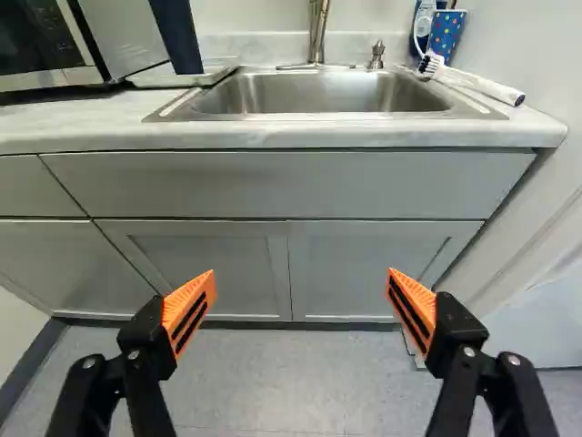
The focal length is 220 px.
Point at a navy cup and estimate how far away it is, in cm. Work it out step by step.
Position in the image: (177, 35)
Opposite edges: (163, 39), (195, 32)
Size in the image = √((195 - 163)² + (39 - 32)²) = 33 px
True size ≈ 7.7 cm
Distance from the camera = focal length × true size / size in the image = 220 × 7.7 / 33 = 51.3 cm
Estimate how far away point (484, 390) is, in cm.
10.3
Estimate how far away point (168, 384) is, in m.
0.829
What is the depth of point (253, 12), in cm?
70.2
